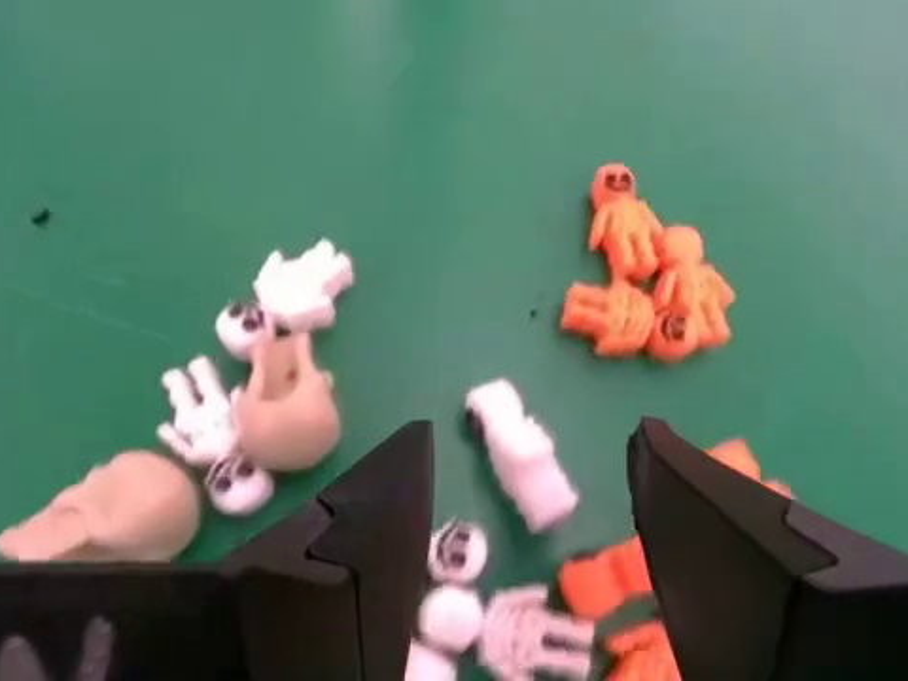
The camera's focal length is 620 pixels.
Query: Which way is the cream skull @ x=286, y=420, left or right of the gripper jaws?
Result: left
